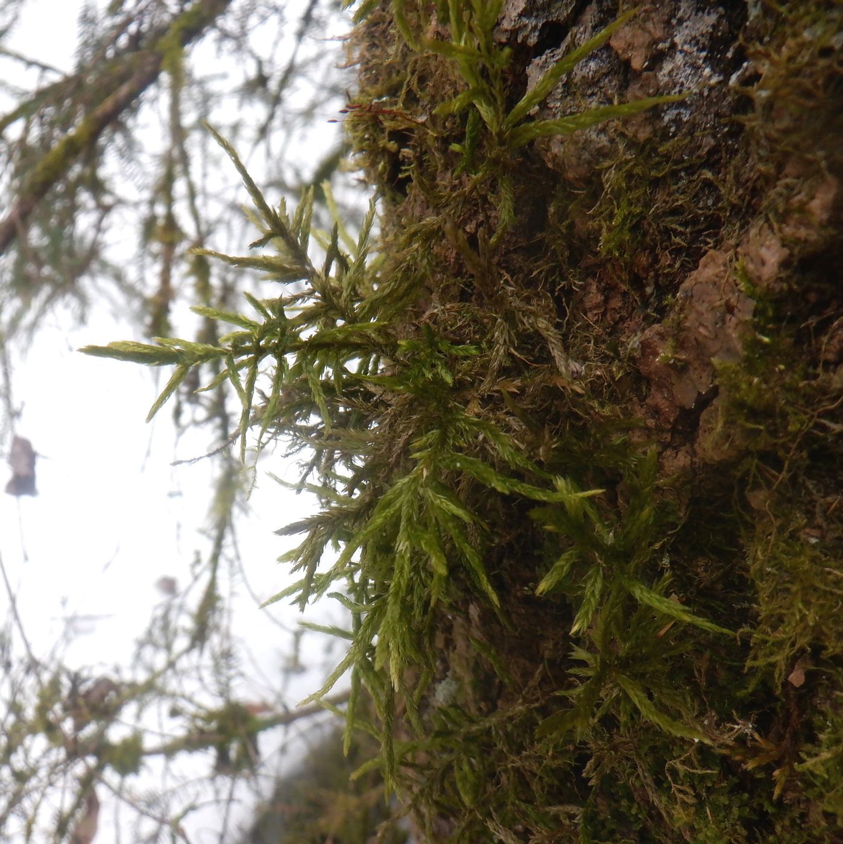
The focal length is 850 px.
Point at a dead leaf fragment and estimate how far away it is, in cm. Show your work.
Location: (22, 468)
Opposite edges: (21, 436), (22, 495)
Size in pixels = √((22 − 21)² + (495 − 436)²) = 59 px
Real size ≈ 3.2 cm
Depth = focal length × real size ÷ size in pixels = 850 × 3.2 ÷ 59 = 46.1 cm
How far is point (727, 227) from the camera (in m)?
0.228
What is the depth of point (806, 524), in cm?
22.2
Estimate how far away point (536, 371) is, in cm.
25.1
